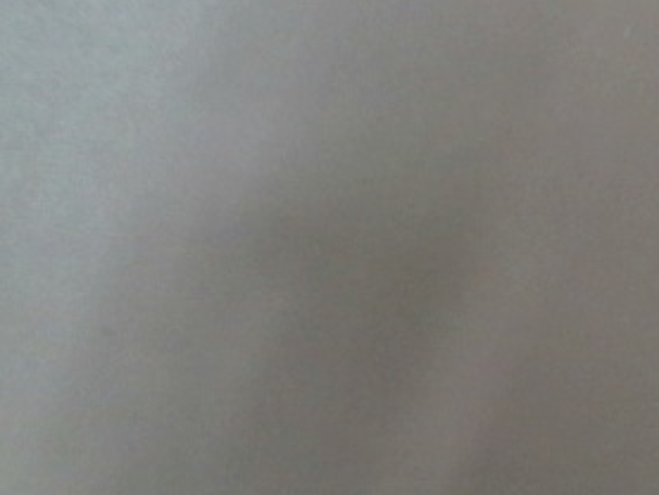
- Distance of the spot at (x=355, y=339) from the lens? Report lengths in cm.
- approximately 39.5 centimeters
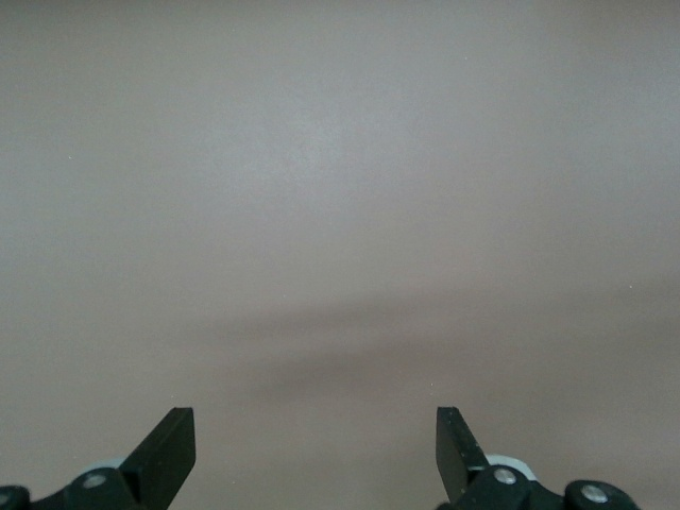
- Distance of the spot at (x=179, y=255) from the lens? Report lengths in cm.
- approximately 59.1 centimeters
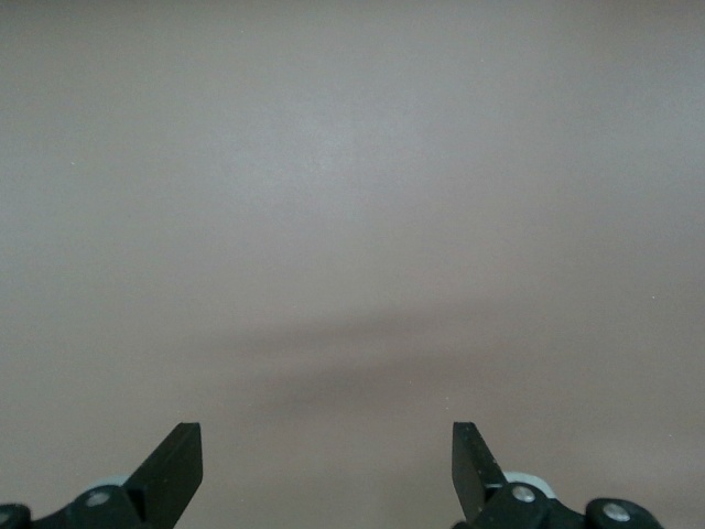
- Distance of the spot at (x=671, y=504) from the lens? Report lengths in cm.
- approximately 66.6 centimeters
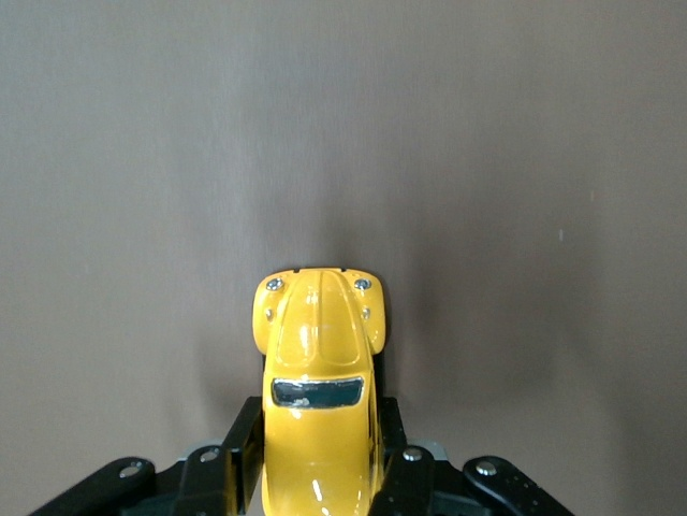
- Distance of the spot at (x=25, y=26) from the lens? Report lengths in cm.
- approximately 15.4 centimeters
